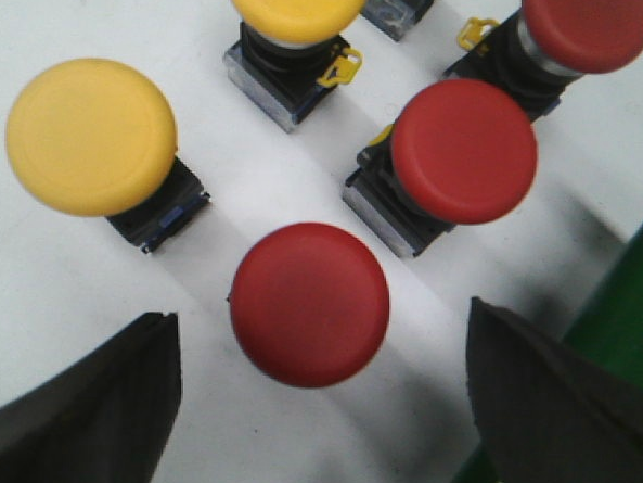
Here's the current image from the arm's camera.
The range offset of the surface at (365, 122) beyond the surface at (494, 395) is 10 cm.
As for the surface at (374, 465) and the surface at (499, 125), the farther away is the surface at (374, 465).
Measured from the camera, the surface at (359, 87) is 21 cm away.
Comparing the surface at (73, 380) and the surface at (590, 308), the more distant object is the surface at (590, 308).
